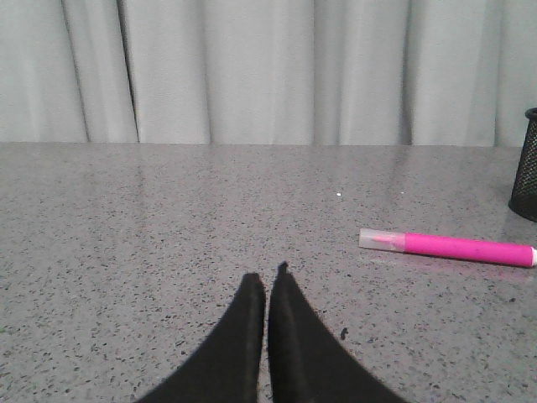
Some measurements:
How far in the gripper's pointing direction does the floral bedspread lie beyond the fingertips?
no floral bedspread in this image
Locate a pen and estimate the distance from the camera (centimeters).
x=446, y=247, 32.4 cm
